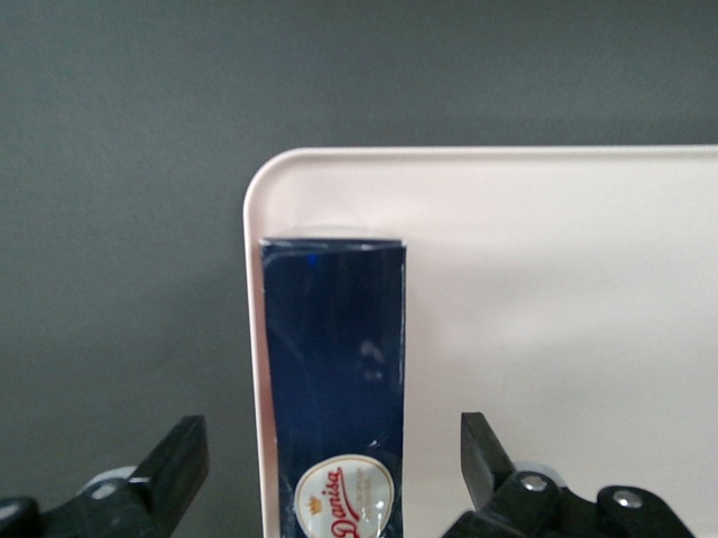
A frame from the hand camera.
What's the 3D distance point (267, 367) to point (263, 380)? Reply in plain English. Looks like 0.8 centimetres.
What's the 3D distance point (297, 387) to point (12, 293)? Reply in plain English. Looks like 20.5 centimetres.
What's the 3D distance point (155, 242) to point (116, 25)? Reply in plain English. Looks like 11.5 centimetres.
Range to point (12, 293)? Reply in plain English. It's about 23.8 centimetres away.
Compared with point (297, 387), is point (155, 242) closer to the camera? No
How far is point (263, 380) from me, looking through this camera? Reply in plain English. 25.1 centimetres, roughly.
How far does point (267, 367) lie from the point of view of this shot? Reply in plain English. Depth: 25.4 centimetres.
